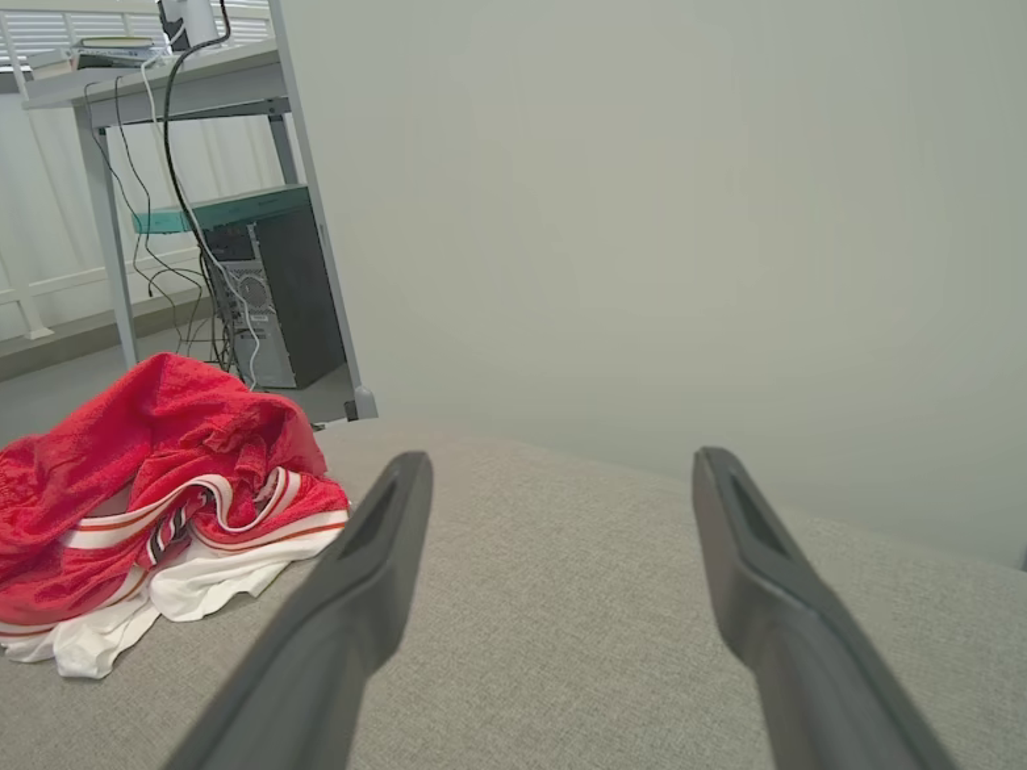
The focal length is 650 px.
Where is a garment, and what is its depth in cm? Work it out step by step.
Location: (178, 469)
Endpoints: (65, 419), (184, 617)
Apparent size = sqrt((184 - 65)^2 + (617 - 419)^2) = 231 px
Actual size: about 13.8 cm
Distance from the camera = focal length * actual size / apparent size = 650 * 13.8 / 231 = 38.8 cm
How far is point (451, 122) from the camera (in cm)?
78.3
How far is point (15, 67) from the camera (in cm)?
207.1
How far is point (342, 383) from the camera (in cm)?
187.5
